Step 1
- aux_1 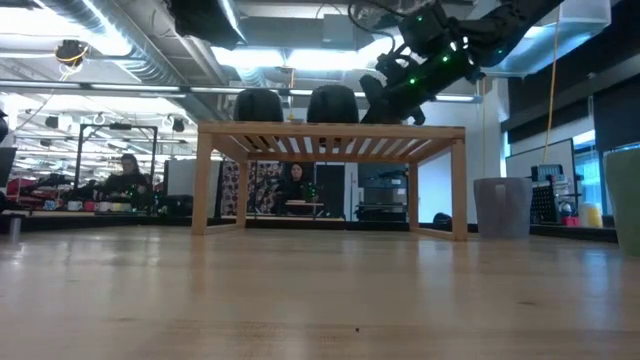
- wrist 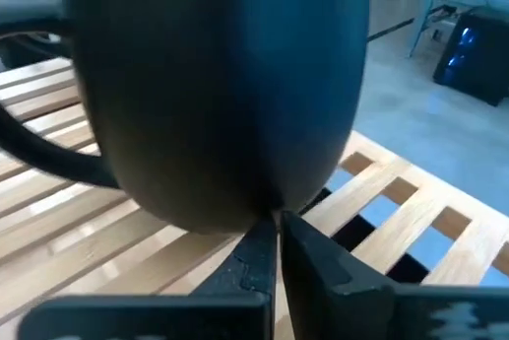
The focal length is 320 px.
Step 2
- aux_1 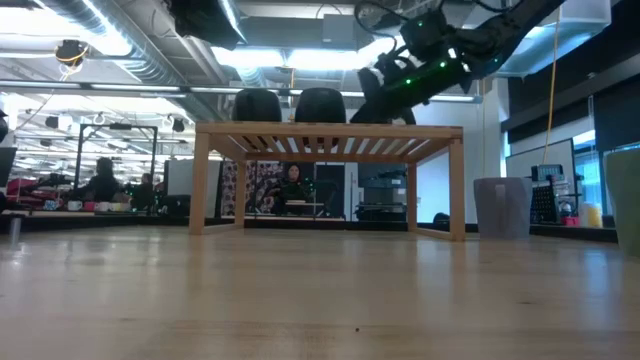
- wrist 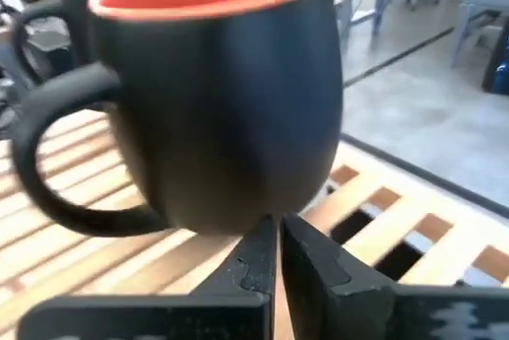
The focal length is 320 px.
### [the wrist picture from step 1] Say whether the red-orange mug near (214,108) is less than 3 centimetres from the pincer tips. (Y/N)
N

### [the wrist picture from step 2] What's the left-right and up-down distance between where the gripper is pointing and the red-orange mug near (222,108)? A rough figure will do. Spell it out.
Left by two centimetres, then up by four centimetres

